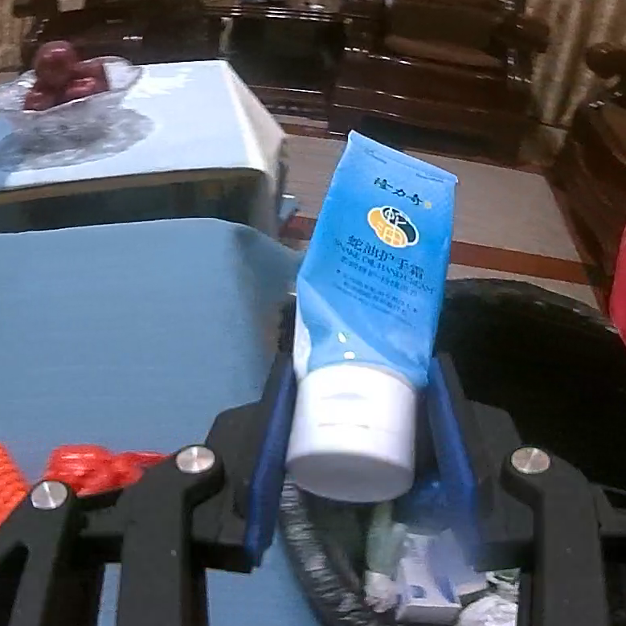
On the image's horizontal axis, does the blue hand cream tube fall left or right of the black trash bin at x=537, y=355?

left

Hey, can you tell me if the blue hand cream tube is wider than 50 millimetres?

nope

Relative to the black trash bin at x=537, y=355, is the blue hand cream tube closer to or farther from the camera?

closer

